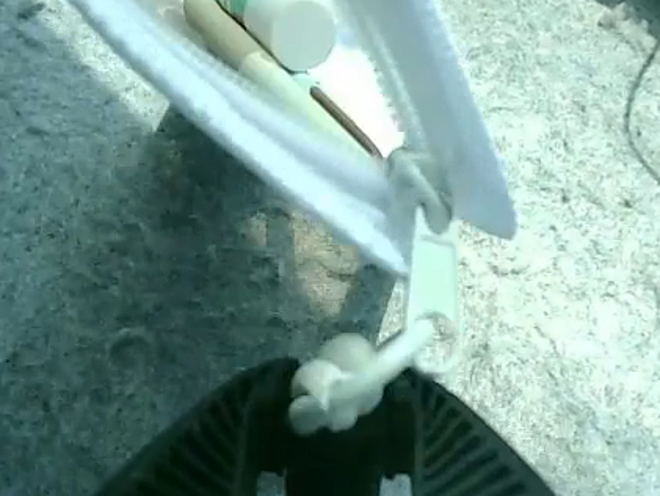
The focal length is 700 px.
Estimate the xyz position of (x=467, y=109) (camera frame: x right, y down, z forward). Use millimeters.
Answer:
(25, -25, 125)

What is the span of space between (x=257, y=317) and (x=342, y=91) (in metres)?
0.114

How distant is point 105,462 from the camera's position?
0.790 feet

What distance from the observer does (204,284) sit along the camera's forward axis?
27.1cm

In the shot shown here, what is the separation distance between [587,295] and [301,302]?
0.114 meters

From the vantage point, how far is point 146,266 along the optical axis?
274 millimetres

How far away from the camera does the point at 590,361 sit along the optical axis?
26.6 centimetres

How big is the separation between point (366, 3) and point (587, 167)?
0.712 feet

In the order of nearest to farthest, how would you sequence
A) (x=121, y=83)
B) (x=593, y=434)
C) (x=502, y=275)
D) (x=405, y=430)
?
1. (x=405, y=430)
2. (x=593, y=434)
3. (x=502, y=275)
4. (x=121, y=83)

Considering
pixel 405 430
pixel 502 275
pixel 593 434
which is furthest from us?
pixel 502 275

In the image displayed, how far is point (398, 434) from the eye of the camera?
114 mm

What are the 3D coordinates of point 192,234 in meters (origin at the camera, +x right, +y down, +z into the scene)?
(-0.054, -0.005, 0.281)

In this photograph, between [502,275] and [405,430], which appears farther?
[502,275]

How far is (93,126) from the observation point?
0.302 m

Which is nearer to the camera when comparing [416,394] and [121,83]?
[416,394]

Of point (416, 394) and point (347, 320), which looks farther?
point (347, 320)

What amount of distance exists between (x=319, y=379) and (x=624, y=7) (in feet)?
1.047

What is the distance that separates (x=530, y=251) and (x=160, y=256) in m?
0.148

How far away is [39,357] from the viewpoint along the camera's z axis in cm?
25.6

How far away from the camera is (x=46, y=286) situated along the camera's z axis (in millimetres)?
268

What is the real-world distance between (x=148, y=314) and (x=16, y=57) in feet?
0.448

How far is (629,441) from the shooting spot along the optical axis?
0.253 m

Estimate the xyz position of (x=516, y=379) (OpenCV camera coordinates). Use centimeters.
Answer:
(7.0, 4.9, 26.1)
